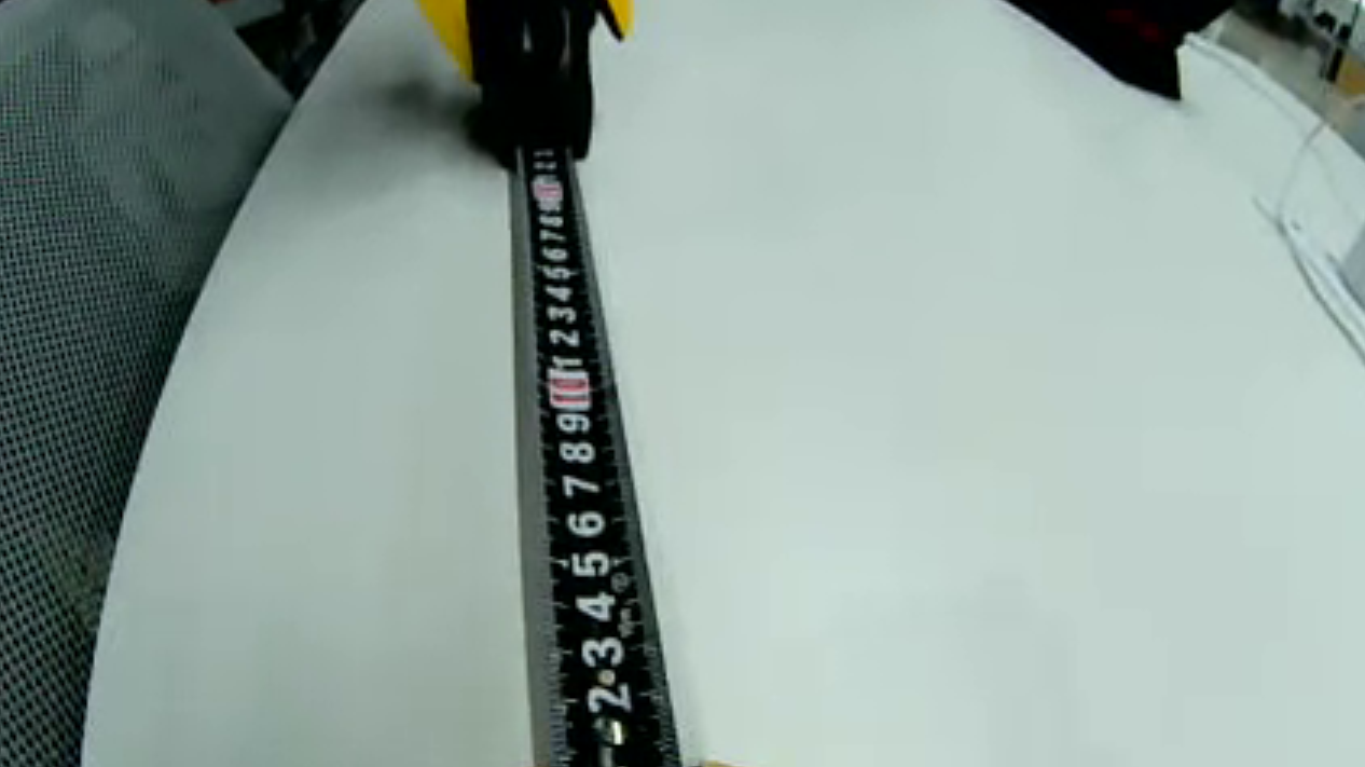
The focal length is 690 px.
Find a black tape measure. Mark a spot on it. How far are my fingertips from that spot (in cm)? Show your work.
Where the fingertips would meet: at (642, 746), depth ≈ 12.5 cm
Black tape measure: at (609, 733), depth ≈ 12.1 cm
Ahead = object depth − fingertip depth = 12.1 − 12.5 = -0.4 cm
Right of the fingertips ≈ -0.6 cm
Down from the fingertips ≈ -0.5 cm
Straight-line distance = √(ahead² + right² + down²) = √((-0.4)² + (-0.6)² + (-0.5)²) = 0.9 cm
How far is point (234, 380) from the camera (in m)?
0.20
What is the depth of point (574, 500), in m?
0.16
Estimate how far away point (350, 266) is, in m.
0.23
